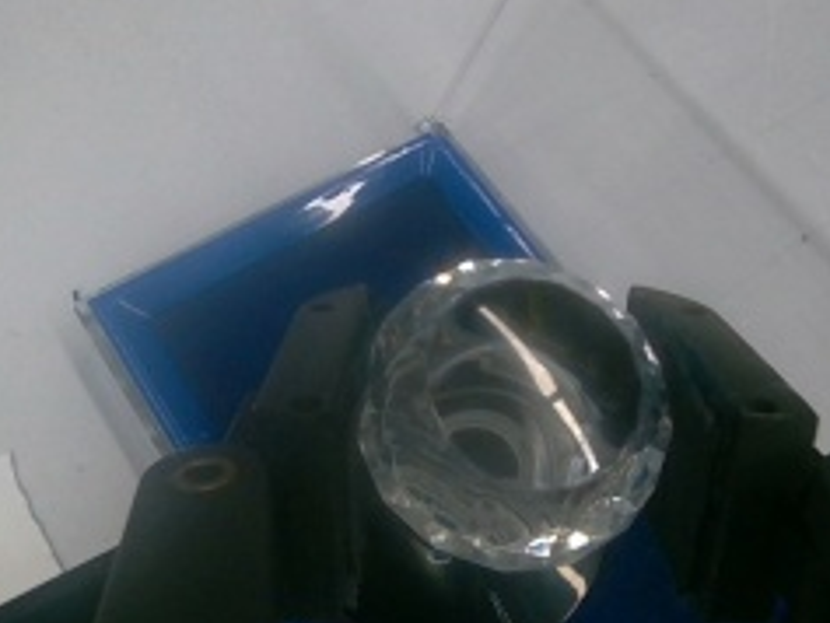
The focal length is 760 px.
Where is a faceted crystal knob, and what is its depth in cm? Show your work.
Location: (513, 411)
Edge pixels: (490, 564), (542, 267)
Span in the image = sqrt((542 - 490)^2 + (564 - 267)^2) = 302 px
Physical span ≈ 3.5 cm
Depth = focal length * physical span / span in the image = 760 * 3.5 / 302 = 8.8 cm
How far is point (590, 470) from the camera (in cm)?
8.5
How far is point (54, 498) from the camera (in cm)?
14.4
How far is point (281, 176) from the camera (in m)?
0.181
